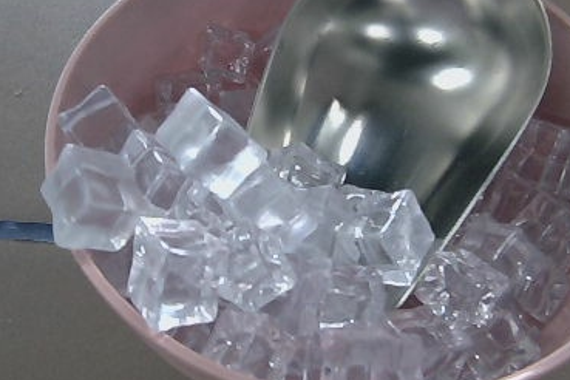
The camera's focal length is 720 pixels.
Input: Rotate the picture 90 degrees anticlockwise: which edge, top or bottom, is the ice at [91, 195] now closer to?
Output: Bottom.
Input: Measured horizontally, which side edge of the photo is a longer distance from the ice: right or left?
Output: Right.
